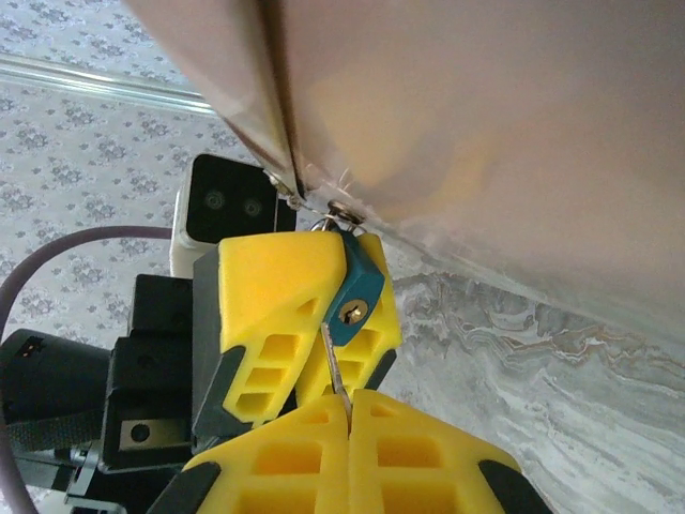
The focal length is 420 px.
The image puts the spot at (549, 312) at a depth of 22.3 cm.
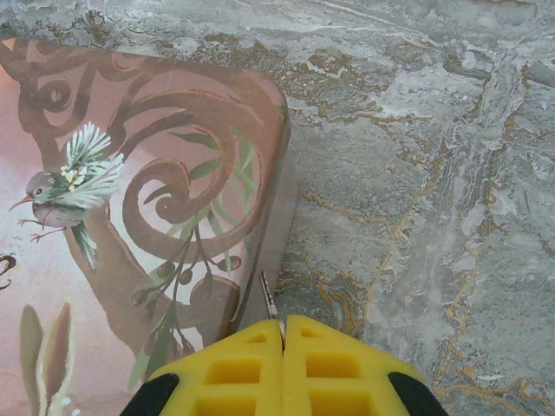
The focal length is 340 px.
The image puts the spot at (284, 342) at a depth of 7.7 cm.
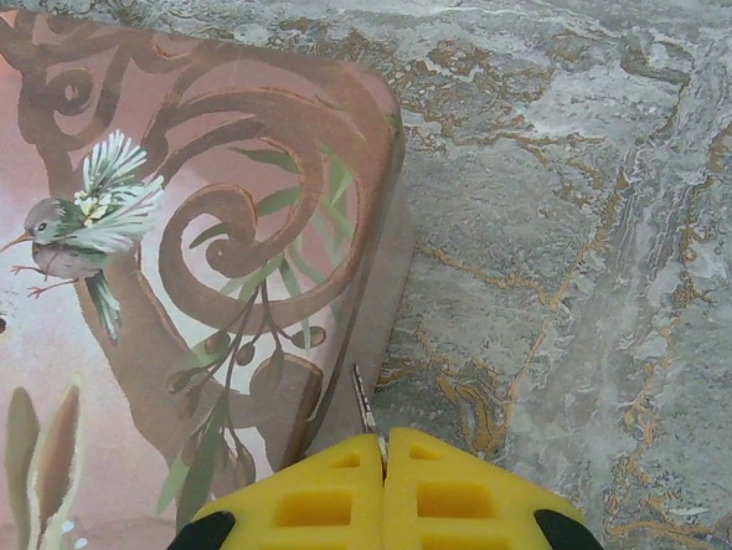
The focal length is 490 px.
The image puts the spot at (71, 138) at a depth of 10.9 cm.
